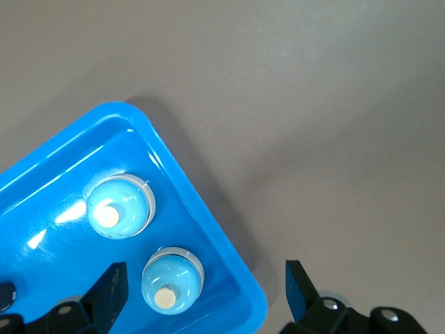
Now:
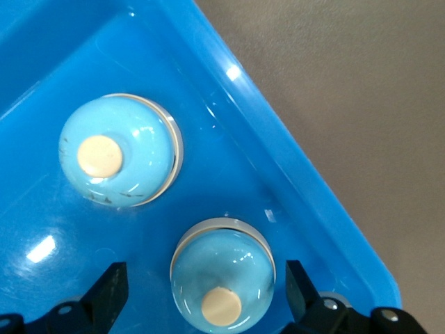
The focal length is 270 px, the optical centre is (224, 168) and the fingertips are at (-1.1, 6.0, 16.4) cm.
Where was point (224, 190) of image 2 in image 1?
[177, 231]
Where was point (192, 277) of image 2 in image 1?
[152, 281]
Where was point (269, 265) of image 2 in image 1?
[197, 278]
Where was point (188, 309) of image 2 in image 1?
[149, 299]
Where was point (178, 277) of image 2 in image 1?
[145, 280]
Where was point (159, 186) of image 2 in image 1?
[139, 229]
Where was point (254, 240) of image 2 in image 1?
[191, 263]
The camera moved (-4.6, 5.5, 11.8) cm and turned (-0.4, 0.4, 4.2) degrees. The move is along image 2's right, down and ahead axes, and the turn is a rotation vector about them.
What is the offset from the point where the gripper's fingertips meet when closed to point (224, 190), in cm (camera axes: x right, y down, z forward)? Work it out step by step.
Same point in image 1: (177, 231)
Lens distortion: small
Corrected for the turn = (177, 231) rotated by (0.4, -0.4, -4.2) degrees = (180, 232)
Disparity in x = 180 − 224 = -44 px
Pixels from centre = 180 − 224 = -44 px
Depth = (focal length × move right − pixels from centre × move ahead) / disparity = (270 × (-4.6) − (-44) × 11.8) / (-44) = (-1242 − (-519.2)) / (-44) = -722.8 / (-44) = 16.4 cm
Right of the camera = (x − centre x) × depth / focal length = (224 − 224) × 16.4 / 270 = 0.0 cm
Down from the camera = (y − centre y) × depth / focal length = (190 − 168) × 16.4 / 270 = 1.3 cm
Offset = (right, down, depth) − fingertips = (0.0, 1.3, 16.4) − (-1.1, 6.0, 16.4) = (1.1, -4.7, 0.0) cm
Between the fingers? no
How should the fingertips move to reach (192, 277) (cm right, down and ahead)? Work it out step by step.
Same point in image 1: (152, 281)
Lens distortion: small
Corrected for the turn = (152, 281) rotated by (0.4, -0.4, -4.2) degrees = (159, 284)
Disparity in x = 159 − 192 = -33 px
Pixels from centre = 159 − 224 = -65 px
Depth = (focal length × move right − pixels from centre × move ahead) / disparity = (270 × (-4.6) − (-65) × 11.8) / (-33) = (-1242 − (-767)) / (-33) = -475 / (-33) = 14.4 cm
Right of the camera = (x − centre x) × depth / focal length = (192 − 224) × 14.4 / 270 = -1.7 cm
Down from the camera = (y − centre y) × depth / focal length = (277 − 168) × 14.4 / 270 = 5.8 cm
Offset = (right, down, depth) − fingertips = (-1.7, 5.8, 14.4) − (-1.1, 6.0, 16.4) = (-0.6, -0.2, -2.0) cm
Between the fingers? yes
